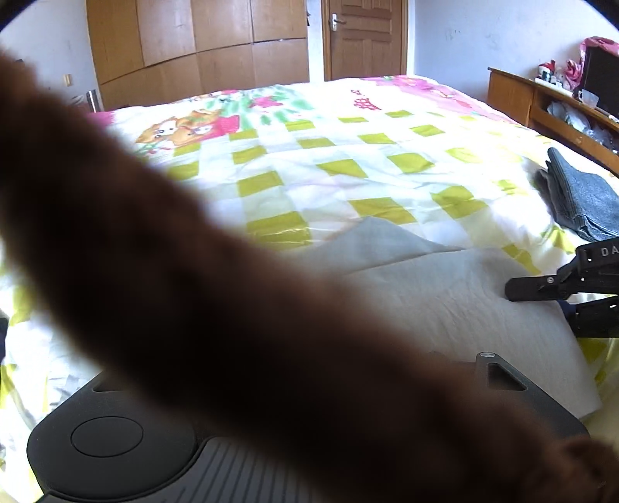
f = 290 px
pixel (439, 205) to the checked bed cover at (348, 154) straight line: 17 cm
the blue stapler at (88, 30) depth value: Blue stapler not found
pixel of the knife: No knife in view
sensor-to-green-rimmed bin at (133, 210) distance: Not found
